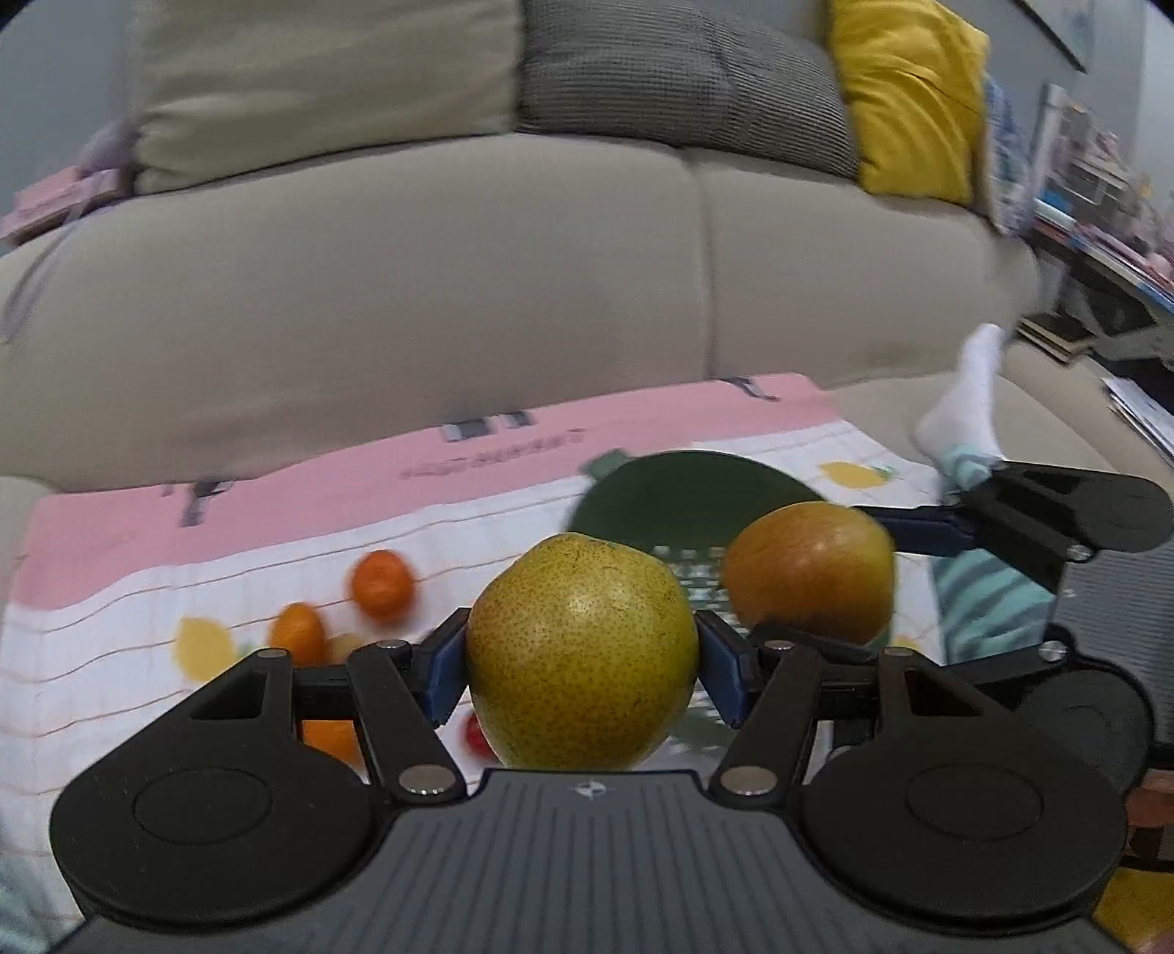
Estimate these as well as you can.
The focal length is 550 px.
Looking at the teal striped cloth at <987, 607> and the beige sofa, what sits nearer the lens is the teal striped cloth.
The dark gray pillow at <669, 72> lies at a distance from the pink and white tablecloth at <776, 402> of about 40.4 centimeters.
